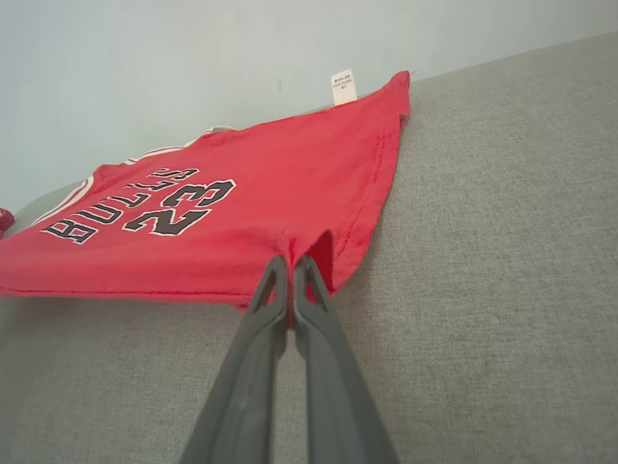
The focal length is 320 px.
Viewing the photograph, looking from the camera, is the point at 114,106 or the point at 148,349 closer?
the point at 148,349

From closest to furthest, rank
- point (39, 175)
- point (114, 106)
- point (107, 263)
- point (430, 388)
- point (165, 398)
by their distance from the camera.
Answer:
point (430, 388) → point (165, 398) → point (107, 263) → point (114, 106) → point (39, 175)

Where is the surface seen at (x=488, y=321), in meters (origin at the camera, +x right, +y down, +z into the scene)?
(0.086, 0.043, 0.148)

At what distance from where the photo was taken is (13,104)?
2.149ft

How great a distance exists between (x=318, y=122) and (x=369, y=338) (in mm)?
265

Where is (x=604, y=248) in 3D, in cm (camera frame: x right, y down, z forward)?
(14.7, 0.8, 15.4)

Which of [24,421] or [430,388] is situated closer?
[430,388]

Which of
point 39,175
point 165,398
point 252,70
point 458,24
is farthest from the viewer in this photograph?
point 39,175

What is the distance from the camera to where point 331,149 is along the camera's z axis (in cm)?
29.8

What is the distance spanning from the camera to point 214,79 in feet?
1.864

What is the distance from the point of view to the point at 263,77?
0.555 meters

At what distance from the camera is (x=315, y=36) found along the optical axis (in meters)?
0.504

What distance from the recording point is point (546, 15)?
44.1 centimetres

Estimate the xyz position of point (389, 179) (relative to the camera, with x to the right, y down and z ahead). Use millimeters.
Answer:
(59, -38, 236)

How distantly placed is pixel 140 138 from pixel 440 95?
1.946ft

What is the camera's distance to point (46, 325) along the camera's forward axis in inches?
10.33

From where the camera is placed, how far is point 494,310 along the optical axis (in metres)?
0.150

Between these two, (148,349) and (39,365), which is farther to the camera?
(39,365)

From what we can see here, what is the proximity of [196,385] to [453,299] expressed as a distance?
0.151 metres

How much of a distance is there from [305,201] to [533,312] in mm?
156

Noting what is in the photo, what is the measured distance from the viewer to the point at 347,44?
504 mm

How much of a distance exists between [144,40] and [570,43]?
1.977ft

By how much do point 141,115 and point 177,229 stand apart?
49.8 cm
